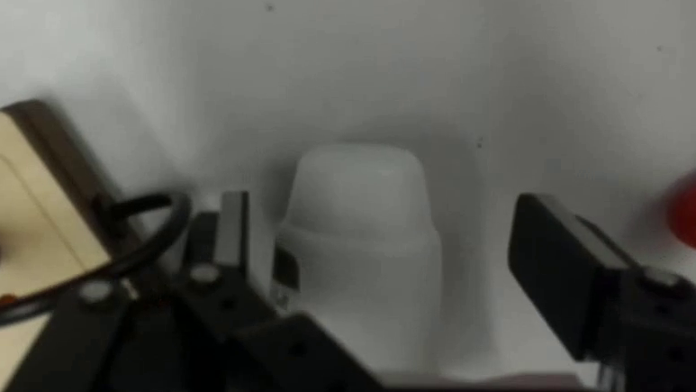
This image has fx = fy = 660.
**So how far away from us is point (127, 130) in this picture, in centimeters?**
17 centimeters

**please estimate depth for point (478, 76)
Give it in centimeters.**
18 centimeters

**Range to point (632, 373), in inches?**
4 inches

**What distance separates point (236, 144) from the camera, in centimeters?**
17 centimeters

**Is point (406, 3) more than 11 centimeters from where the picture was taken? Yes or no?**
yes

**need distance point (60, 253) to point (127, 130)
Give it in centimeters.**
4 centimeters

